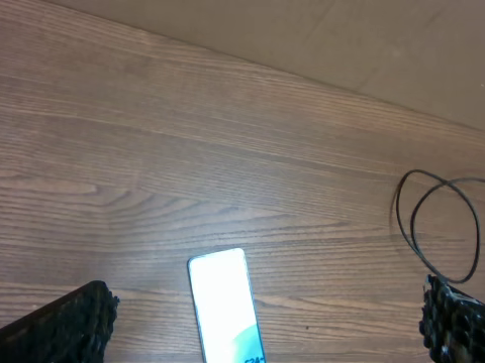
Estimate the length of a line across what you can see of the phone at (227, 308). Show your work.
Actual size: about 7.5 cm
Edge pixels: (196, 315), (254, 304)
Size in the image = sqrt((254 - 196)^2 + (315 - 304)^2) = 59 px
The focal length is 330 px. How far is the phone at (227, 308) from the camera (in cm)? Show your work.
Distance from the camera = focal length * actual size / size in the image = 330 * 7.5 / 59 = 41.9 cm
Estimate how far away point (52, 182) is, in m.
0.398
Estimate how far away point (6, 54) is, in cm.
41.9
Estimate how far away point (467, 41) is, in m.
0.499
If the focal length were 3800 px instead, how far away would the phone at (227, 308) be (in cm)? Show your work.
Distance from the camera = focal length * actual size / size in the image = 3800 * 7.5 / 59 = 483.1 cm
